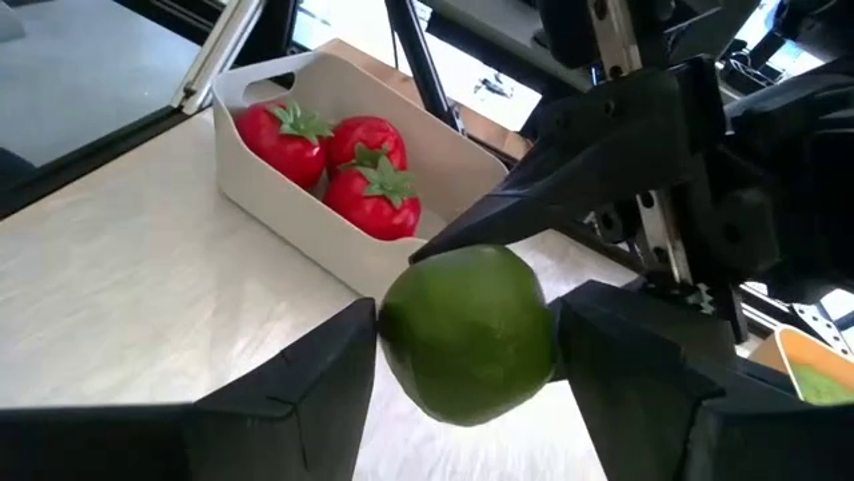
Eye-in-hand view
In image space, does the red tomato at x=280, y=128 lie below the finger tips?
no
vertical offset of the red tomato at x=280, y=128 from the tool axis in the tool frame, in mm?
up by 24 mm
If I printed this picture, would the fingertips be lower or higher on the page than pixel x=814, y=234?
lower
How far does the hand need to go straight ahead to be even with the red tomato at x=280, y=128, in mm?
roughly 214 mm
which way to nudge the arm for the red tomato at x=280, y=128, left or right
left
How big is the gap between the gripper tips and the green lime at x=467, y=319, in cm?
roughly 1.7 cm
